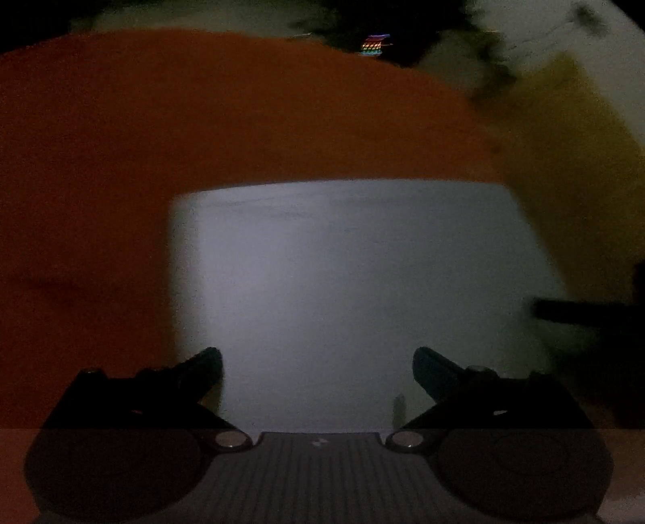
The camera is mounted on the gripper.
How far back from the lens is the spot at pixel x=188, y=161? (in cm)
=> 33.2
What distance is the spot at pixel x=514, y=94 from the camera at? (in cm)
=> 82.3
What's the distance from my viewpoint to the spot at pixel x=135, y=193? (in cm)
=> 29.3
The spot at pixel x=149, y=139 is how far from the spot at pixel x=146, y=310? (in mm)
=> 228
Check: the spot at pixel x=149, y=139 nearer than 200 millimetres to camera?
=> no
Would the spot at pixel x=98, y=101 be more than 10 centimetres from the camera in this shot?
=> yes
